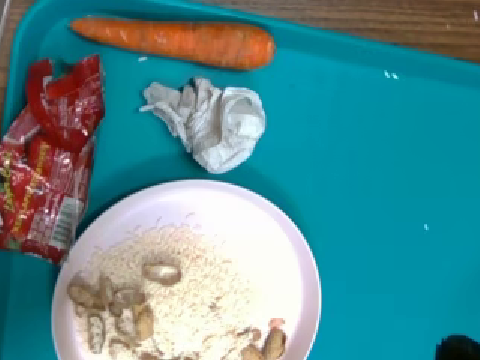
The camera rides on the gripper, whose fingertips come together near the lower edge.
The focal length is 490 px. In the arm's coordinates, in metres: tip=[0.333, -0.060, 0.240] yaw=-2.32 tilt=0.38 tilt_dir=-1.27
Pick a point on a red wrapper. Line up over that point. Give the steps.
Red wrapper: at (33, 200)
Spot straight below the gripper: (130, 185)
Gap right in the picture ≈ -0.060 m
Gap up in the picture ≈ -0.006 m
Picture right, in the arm's axes = (cos(yaw), sin(yaw)) = (cos(-2.32), sin(-2.32)) = (-0.681, -0.732)
Picture up, in the arm's axes = (-sin(yaw), cos(yaw)) = (0.732, -0.681)
Move = gap right × picture right + gap up × picture up = -0.060 × (-0.681, -0.732) + (-0.006) × (0.732, -0.681) = (0.036, 0.048) m
Goal = tip + move = (0.333, -0.060) + (0.036, 0.048) = (0.369, -0.012) m
Length of the move = √(0.036² + 0.048²) = 0.060 m
Lined up already (within 0.02 m)? 0.060 ≥ 0.02, so no
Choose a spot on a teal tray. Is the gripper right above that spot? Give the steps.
Teal tray: at (404, 162)
Spot straight below the gripper: (130, 185)
Gap right in the picture ≈ 0.206 m
Gap up in the picture ≈ 0.014 m
Picture right, in the arm's axes = (cos(yaw), sin(yaw)) = (cos(-2.32), sin(-2.32)) = (-0.681, -0.732)
Picture up, in the arm's axes = (-sin(yaw), cos(yaw)) = (0.732, -0.681)
Move = gap right × picture right + gap up × picture up = 0.206 × (-0.681, -0.732) + 0.014 × (0.732, -0.681) = (-0.130, -0.160) m
Goal = tip + move = (0.333, -0.060) + (-0.130, -0.160) = (0.203, -0.220) m
Length of the move = √((-0.130)² + (-0.160)²) = 0.206 m
Lined up (within 0.02 m)? 0.206 ≥ 0.02, so no
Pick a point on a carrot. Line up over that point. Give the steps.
Carrot: at (234, 45)
Spot straight below the gripper: (130, 185)
Gap right in the picture ≈ 0.064 m
Gap up in the picture ≈ 0.091 m
Picture right, in the arm's axes = (cos(yaw), sin(yaw)) = (cos(-2.32), sin(-2.32)) = (-0.681, -0.732)
Picture up, in the arm's axes = (-sin(yaw), cos(yaw)) = (0.732, -0.681)
Move = gap right × picture right + gap up × picture up = 0.064 × (-0.681, -0.732) + 0.091 × (0.732, -0.681) = (0.023, -0.109) m
Goal = tip + move = (0.333, -0.060) + (0.023, -0.109) = (0.356, -0.169) m
Length of the move = √(0.023² + (-0.109)²) = 0.111 m
Lined up already (within 0.02 m)? 0.111 ≥ 0.02, so no
